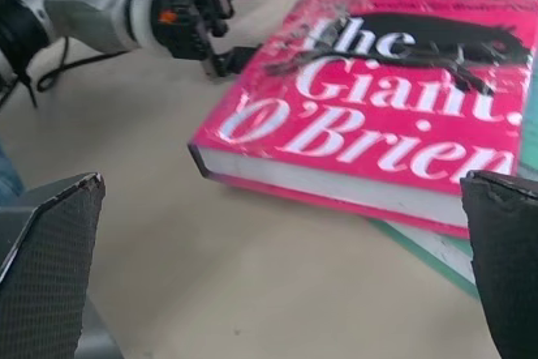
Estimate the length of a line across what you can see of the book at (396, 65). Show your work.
Actual size ≈ 14.3 cm
Edges: (266, 42), (526, 89)
Size in pixels = √((526 - 266)² + (89 - 42)²) = 264 px
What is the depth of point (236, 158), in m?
0.257
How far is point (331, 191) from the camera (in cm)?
24.0
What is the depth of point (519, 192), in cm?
8.1
